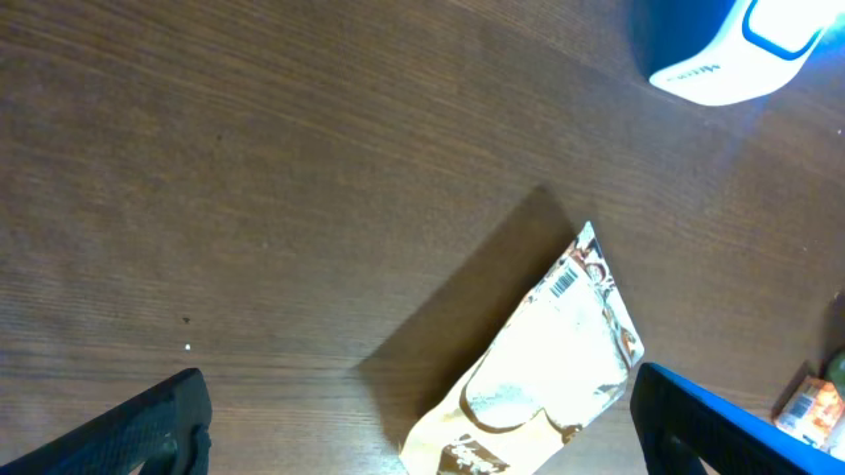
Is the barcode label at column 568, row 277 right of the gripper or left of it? right
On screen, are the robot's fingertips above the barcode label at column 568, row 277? no
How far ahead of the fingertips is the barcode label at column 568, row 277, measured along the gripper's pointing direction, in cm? ~20.5 cm
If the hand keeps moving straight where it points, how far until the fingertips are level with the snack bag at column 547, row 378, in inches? ~6.8 in
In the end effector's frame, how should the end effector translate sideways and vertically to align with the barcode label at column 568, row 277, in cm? 10.8 cm right, then 9.6 cm down
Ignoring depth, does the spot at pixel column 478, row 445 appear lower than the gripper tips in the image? yes
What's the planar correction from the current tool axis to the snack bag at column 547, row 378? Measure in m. 0.093 m right, then 0.164 m down
